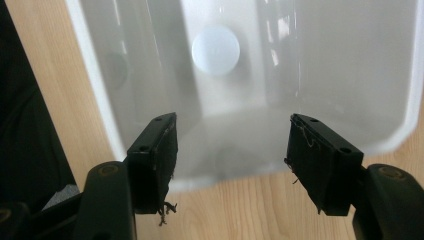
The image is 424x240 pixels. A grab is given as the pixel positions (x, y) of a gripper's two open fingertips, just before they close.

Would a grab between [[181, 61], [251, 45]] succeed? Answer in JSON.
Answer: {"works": true}

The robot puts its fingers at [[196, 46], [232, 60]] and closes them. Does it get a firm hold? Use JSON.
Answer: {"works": false, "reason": "too_narrow"}

